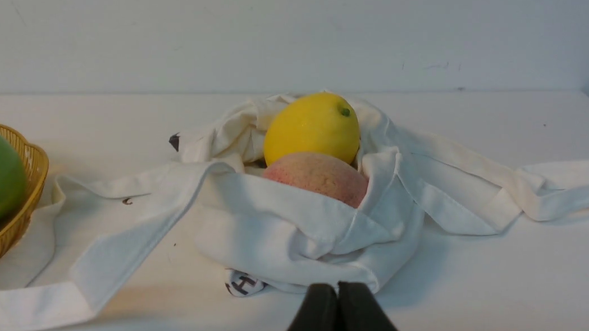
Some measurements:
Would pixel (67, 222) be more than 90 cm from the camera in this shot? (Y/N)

N

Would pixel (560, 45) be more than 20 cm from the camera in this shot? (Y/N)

Y

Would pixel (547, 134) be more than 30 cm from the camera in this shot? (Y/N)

Y

